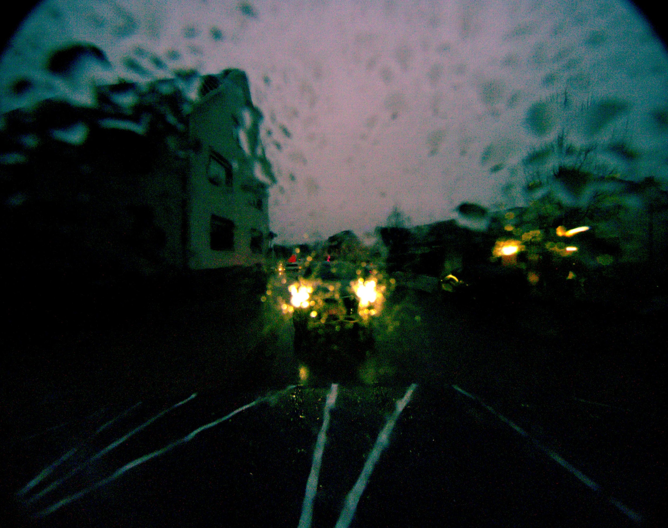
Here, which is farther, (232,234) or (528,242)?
(528,242)

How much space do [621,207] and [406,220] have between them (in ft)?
56.3

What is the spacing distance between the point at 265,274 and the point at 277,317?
852 centimetres

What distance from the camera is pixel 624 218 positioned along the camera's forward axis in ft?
62.0

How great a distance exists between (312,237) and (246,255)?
34.7 m

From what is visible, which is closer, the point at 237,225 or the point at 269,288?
the point at 237,225

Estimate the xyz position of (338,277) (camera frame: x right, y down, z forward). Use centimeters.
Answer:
(11, 36, 804)

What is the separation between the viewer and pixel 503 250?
45.1 ft

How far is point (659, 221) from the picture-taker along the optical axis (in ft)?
60.5

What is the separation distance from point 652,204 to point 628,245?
3.28 m

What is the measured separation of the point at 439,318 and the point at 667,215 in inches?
1065

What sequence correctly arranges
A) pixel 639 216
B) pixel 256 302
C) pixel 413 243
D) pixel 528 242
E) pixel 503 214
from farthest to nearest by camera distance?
pixel 413 243 > pixel 503 214 > pixel 639 216 > pixel 528 242 > pixel 256 302

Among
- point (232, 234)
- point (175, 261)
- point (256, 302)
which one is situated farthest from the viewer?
point (232, 234)

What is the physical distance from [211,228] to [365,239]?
67.1 meters

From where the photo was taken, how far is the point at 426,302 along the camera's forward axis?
33.9ft

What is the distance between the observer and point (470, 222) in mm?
64041

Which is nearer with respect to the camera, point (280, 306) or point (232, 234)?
point (280, 306)

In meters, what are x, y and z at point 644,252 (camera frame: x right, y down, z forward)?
(23.70, -1.09, 18.00)

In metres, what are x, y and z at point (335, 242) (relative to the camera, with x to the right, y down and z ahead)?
(0.06, -7.61, 74.41)

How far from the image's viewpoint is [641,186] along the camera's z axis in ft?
72.1

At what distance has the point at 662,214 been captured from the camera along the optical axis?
61.4 ft

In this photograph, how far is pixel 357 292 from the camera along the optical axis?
16.3 feet

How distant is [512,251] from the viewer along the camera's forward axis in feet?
45.2
